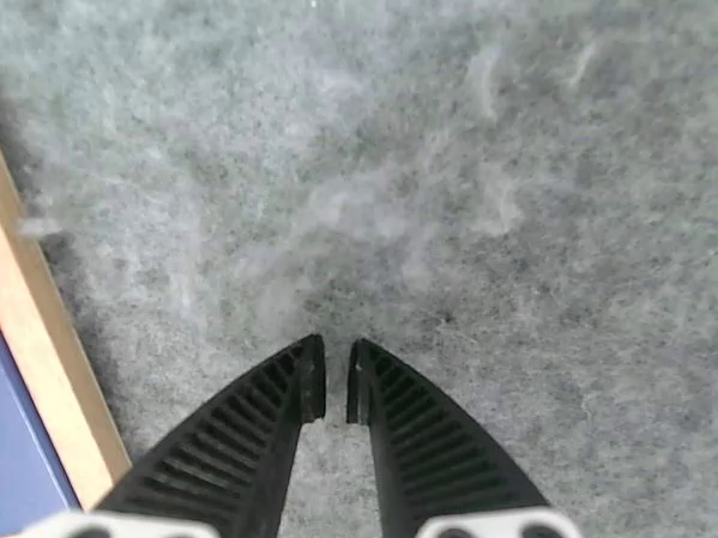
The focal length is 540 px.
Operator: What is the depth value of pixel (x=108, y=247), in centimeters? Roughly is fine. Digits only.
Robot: 12
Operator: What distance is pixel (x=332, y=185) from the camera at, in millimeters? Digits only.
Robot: 118
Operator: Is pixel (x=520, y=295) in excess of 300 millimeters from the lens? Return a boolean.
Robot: False
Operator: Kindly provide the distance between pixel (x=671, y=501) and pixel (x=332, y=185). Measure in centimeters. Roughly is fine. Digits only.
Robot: 11
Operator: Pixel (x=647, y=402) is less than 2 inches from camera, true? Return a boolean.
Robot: False
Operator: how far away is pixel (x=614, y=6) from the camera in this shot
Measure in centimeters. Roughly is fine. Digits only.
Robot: 11
